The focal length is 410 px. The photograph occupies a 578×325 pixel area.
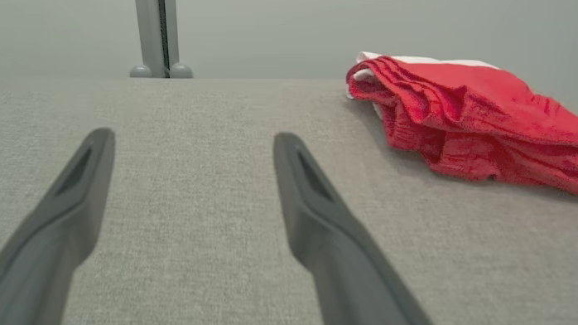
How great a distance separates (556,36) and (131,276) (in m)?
0.75

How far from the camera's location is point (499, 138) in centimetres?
26.4

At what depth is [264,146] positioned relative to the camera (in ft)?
0.96

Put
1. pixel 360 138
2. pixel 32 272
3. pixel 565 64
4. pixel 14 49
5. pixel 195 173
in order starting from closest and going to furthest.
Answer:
1. pixel 32 272
2. pixel 195 173
3. pixel 360 138
4. pixel 14 49
5. pixel 565 64

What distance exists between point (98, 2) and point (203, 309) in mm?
571

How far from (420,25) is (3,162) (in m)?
0.62

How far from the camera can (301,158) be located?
98mm

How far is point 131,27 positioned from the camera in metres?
0.61

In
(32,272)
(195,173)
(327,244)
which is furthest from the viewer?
(195,173)

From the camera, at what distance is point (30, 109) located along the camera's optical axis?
0.992 feet

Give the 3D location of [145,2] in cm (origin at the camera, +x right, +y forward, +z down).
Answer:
(-22.4, 59.4, -25.5)

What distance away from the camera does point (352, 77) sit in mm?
346

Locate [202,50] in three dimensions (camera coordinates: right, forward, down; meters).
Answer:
(-0.144, 0.660, -0.189)

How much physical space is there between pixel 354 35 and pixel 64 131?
508mm

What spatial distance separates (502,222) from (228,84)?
24.6 cm

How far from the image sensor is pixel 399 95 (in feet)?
0.92

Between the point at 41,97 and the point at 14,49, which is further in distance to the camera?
the point at 14,49

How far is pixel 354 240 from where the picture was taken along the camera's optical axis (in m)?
0.08

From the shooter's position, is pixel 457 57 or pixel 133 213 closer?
pixel 133 213

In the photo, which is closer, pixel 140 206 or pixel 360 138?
pixel 140 206

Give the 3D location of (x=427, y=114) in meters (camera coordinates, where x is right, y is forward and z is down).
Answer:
(0.081, 0.264, -0.030)

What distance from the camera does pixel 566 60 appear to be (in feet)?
2.40

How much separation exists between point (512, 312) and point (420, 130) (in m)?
0.11
